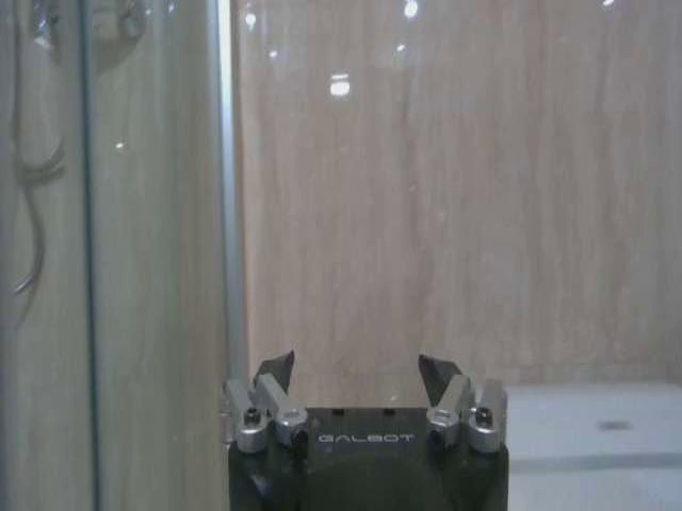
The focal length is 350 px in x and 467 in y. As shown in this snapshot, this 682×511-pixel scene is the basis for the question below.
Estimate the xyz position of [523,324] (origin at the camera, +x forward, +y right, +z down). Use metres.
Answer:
(0.710, 0.368, 0.098)

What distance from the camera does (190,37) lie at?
26.90 inches

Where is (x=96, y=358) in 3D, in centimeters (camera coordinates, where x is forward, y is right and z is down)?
(70.1, -50.7, 14.9)

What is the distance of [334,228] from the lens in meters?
0.72

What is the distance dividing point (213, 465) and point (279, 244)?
35.3cm

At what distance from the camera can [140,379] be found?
661 millimetres

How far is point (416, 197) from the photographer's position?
0.71m

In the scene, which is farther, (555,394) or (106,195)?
(106,195)

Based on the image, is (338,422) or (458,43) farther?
(458,43)

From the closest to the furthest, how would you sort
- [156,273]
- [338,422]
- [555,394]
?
[338,422], [555,394], [156,273]

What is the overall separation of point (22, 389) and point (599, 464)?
3.408 feet

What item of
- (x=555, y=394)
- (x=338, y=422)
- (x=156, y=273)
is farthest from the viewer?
(x=156, y=273)

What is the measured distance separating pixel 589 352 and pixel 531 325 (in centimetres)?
12.6

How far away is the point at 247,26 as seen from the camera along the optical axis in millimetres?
720

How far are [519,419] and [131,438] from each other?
0.69m

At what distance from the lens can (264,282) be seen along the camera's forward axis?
2.373 feet

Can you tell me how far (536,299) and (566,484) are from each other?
36.2cm

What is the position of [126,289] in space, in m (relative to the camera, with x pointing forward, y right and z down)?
(0.680, -0.432, 0.042)

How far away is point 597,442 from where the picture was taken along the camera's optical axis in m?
0.44

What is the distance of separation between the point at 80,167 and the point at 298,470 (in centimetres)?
81.0

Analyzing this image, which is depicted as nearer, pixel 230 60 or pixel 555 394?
pixel 555 394

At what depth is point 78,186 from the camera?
711 millimetres

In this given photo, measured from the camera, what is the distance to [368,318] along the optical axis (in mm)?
719
